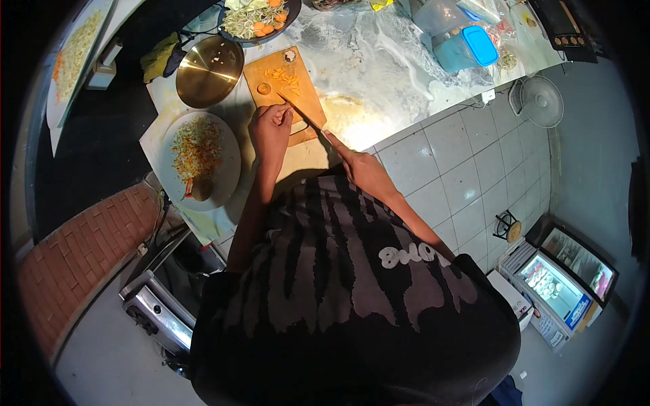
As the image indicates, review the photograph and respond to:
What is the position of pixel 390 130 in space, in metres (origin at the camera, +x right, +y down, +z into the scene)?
(0.151, -0.192, 0.466)

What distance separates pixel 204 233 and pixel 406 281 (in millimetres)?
547

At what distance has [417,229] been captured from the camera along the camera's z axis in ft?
1.199

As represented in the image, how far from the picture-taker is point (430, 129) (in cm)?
134.1

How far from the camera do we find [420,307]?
0.171 m

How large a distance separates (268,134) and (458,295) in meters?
0.400

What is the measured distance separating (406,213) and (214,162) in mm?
447

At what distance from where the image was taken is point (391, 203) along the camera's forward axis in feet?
1.211

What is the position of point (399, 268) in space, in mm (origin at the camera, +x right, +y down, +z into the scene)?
(78, 64, 210)

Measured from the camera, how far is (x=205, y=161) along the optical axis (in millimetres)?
428

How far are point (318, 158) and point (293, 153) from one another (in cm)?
6.0

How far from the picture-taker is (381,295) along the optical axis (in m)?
0.185

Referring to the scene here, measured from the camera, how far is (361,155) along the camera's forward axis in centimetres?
38.6

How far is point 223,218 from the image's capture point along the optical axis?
1.688 ft

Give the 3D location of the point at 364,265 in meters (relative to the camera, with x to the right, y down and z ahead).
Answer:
(0.040, 0.061, 0.220)

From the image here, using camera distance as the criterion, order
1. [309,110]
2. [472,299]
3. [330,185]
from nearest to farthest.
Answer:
[472,299] < [330,185] < [309,110]

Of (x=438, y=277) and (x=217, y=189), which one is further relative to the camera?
(x=217, y=189)

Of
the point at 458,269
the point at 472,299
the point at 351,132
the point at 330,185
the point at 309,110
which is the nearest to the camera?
the point at 472,299

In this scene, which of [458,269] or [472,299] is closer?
[472,299]

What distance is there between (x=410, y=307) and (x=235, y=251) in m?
0.335

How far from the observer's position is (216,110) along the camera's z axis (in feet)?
1.392

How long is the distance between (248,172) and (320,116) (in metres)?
0.216

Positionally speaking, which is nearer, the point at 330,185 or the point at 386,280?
the point at 386,280
